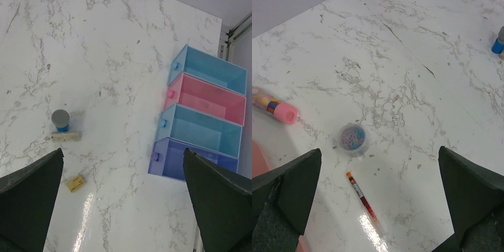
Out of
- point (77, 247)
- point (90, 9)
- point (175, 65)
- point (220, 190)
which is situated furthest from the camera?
point (90, 9)

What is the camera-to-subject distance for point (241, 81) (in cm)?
51.3

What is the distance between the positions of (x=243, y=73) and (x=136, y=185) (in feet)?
1.225

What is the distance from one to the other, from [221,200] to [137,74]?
457mm

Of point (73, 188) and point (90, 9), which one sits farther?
point (90, 9)

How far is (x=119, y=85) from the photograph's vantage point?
0.503 metres

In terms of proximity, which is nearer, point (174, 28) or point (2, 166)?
point (2, 166)

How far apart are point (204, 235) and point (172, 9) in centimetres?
61.9

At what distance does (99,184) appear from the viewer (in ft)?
1.457

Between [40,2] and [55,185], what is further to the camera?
[40,2]

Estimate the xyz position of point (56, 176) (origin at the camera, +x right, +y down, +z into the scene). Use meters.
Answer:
(-0.044, 0.032, 0.136)

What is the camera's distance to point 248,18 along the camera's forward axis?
0.589 metres

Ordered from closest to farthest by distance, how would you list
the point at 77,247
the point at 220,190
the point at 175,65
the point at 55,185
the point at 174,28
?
the point at 220,190, the point at 55,185, the point at 77,247, the point at 175,65, the point at 174,28

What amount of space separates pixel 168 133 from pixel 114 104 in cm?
14.3

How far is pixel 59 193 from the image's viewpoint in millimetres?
424

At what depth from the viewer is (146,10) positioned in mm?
569

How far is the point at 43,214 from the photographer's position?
0.114m

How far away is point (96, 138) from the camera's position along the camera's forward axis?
463 millimetres

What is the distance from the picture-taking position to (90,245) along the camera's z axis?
416mm

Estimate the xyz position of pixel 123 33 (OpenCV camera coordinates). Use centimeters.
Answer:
(-0.8, -23.4, 53.6)

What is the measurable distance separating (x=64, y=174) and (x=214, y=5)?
0.593 meters

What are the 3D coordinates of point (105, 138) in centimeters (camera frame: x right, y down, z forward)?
(-4.6, 2.8, 46.8)

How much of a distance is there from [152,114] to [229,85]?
23.3 cm
